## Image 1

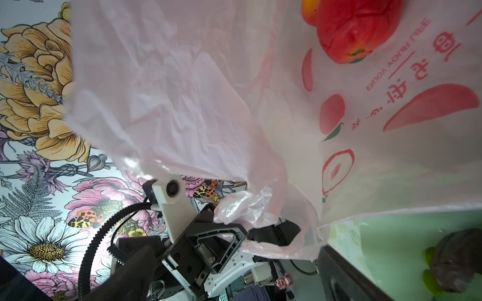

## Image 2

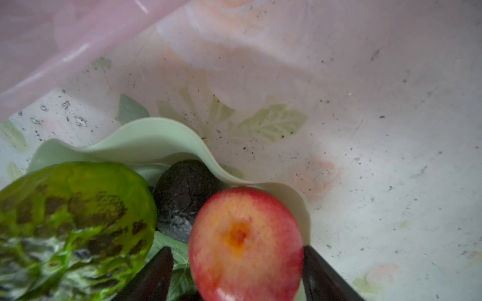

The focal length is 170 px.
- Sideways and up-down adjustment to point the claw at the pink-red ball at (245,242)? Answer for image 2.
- Move 5 mm right and 25 mm up.
